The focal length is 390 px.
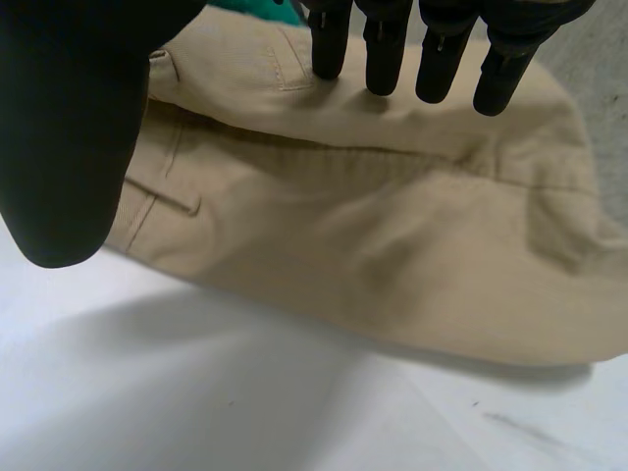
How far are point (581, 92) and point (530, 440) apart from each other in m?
0.559

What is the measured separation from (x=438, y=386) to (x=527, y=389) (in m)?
0.061

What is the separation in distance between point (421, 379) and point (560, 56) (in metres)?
0.594

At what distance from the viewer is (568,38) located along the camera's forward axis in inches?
21.70

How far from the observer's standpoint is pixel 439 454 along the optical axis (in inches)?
6.01

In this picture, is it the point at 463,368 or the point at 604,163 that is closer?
the point at 463,368

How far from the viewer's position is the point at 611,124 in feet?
1.749

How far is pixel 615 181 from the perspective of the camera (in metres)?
0.540

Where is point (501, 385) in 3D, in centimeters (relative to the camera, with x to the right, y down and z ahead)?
(9.7, 7.7, 19.4)

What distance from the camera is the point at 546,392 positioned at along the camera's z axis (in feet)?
0.668

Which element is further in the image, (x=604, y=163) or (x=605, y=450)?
(x=604, y=163)

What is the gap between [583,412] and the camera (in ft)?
0.669

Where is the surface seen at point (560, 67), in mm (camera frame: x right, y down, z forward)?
(368, -243, 563)

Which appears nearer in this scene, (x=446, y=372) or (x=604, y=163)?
(x=446, y=372)

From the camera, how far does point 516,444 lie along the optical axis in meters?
0.170

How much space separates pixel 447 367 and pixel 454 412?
0.076 feet

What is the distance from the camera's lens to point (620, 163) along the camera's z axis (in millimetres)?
534

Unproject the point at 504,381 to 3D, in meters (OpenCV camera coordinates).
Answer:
(0.100, 0.076, 0.197)

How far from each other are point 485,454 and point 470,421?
0.013m

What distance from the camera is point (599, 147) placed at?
549mm

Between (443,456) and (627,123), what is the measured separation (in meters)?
0.581
